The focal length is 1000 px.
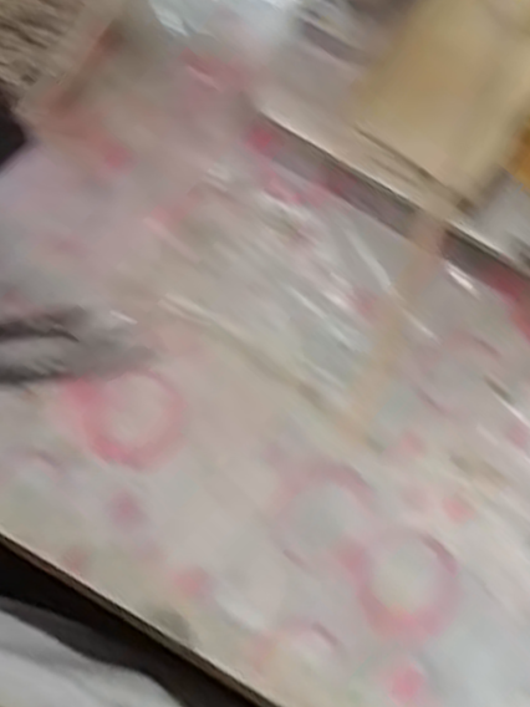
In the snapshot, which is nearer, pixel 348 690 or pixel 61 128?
pixel 348 690

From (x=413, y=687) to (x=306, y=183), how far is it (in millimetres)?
175

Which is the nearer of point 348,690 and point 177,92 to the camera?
point 348,690

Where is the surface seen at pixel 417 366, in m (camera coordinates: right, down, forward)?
(0.053, 0.004, 0.347)

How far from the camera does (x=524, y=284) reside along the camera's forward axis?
13.81 inches

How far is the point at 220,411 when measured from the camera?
351 mm

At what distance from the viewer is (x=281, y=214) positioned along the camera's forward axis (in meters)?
0.362

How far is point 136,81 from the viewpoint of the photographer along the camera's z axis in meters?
0.369

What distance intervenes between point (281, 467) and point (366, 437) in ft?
0.100

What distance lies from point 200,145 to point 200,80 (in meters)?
0.025

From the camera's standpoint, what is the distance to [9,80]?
36.5cm

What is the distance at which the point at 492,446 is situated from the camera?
13.47 inches

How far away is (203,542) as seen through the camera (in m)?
0.342

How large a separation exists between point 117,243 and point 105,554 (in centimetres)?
10.8

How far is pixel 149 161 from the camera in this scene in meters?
0.372

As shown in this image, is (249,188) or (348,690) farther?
(249,188)

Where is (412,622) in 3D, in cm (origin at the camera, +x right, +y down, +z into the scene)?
(4.9, 8.7, 33.4)

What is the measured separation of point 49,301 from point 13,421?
0.043 meters

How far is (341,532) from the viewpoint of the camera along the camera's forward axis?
0.341m

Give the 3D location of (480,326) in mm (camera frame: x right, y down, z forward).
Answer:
(77, -10, 349)

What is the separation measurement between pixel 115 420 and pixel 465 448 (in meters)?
0.121
